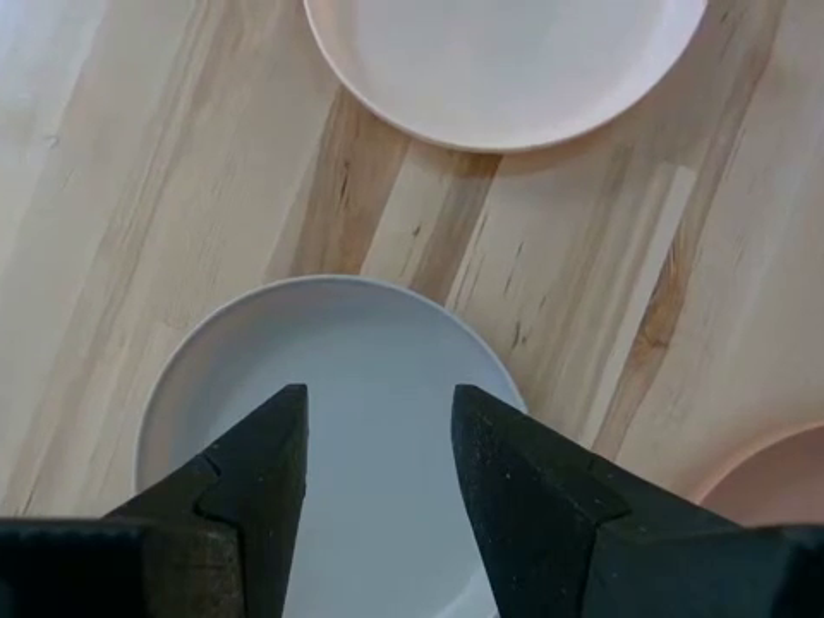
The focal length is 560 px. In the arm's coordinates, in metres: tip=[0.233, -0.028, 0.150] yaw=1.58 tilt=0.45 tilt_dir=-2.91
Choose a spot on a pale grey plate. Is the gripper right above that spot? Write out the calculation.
Pale grey plate: at (333, 387)
Going straight down, the gripper lands at: (393, 381)
Offset right in the picture ≈ -0.029 m
Offset up in the picture ≈ -0.003 m
Picture right, in the arm's axes = (cos(yaw), sin(yaw)) = (cos(1.58), sin(1.58)) = (-0.009, 1.000)
Picture up, in the arm's axes = (-sin(yaw), cos(yaw)) = (-1.000, -0.009)
Move = offset right * picture right + offset up * picture up = -0.029 * (-0.009, 1.000) + (-0.003) * (-1.000, -0.009) = (0.003, -0.029) m
Goal = tip + move = (0.233, -0.028) + (0.003, -0.029) = (0.236, -0.057) m
Distance to move = sqrt(0.003^2 + (-0.029)^2) = 0.029 m
Lined up (within 0.02 m)? 0.029 >= 0.02, so no
